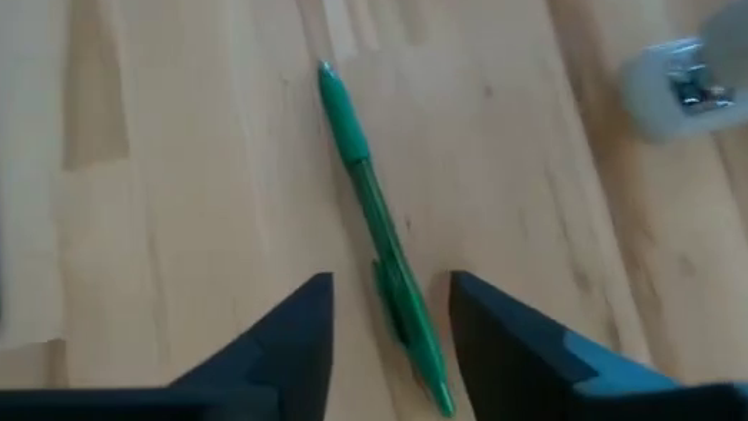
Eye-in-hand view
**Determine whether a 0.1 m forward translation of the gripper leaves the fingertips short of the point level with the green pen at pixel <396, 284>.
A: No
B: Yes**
A

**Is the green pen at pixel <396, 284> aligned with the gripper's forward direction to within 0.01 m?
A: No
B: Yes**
A

